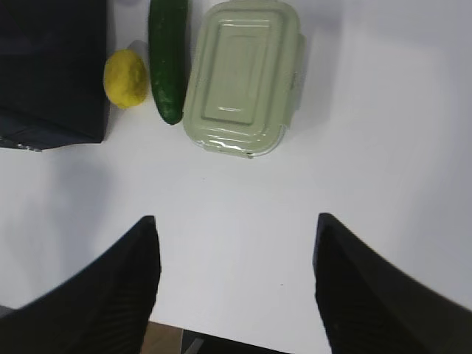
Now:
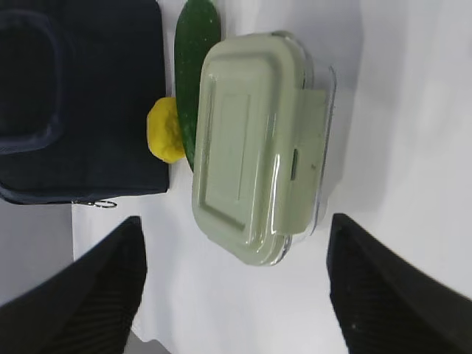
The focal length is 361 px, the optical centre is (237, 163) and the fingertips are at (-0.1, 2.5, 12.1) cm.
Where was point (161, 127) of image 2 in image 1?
[125, 71]
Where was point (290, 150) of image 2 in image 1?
[292, 72]
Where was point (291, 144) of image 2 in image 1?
[293, 68]
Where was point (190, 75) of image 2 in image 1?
[169, 29]
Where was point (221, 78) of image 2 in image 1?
[230, 23]
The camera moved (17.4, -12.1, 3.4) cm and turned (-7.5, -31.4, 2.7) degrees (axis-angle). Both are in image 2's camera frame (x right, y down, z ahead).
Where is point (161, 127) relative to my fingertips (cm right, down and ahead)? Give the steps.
In image 1: (125, 71)
Lens distortion: small
With the camera's turn undone = (125, 71) rotated by (7.5, 31.4, -2.7) degrees = (322, 21)
Shift in x = 322 − 161 = 161 px
Pixels from centre = 322 − 237 = 85 px
Depth = (focal length × move right − pixels from centre × move ahead) / shift = (361 × 17.4 − 85 × 3.4) / 161 = (6281.4 − 289) / 161 = 5992.4 / 161 = 37.2 cm
Right of the camera = (x − centre x) × depth / focal length = (161 − 237) × 37.2 / 361 = -7.8 cm
Down from the camera = (y − centre y) × depth / focal length = (127 − 163) × 37.2 / 361 = -3.7 cm
Offset = (right, down, depth) − fingertips = (-7.8, -3.7, 37.2) − (-0.1, 2.5, 12.1) = (-7.7, -6.2, 25.1) cm
Between the fingers? no
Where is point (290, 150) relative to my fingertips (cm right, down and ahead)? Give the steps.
In image 1: (292, 72)
Lens distortion: small
With the camera's turn undone = (292, 72) rotated by (7.5, 31.4, -2.7) degrees = (543, -27)
Shift in x = 543 − 290 = 253 px
Pixels from centre = 543 − 237 = 306 px
Depth = (focal length × move right − pixels from centre × move ahead) / shift = (361 × 17.4 − 306 × 3.4) / 253 = (6281.4 − 1040.4) / 253 = 5241 / 253 = 20.7 cm
Right of the camera = (x − centre x) × depth / focal length = (290 − 237) × 20.7 / 361 = 3.0 cm
Down from the camera = (y − centre y) × depth / focal length = (150 − 163) × 20.7 / 361 = -0.7 cm
Offset = (right, down, depth) − fingertips = (3.0, -0.7, 20.7) − (-0.1, 2.5, 12.1) = (3.1, -3.2, 8.6) cm
Between the fingers? no
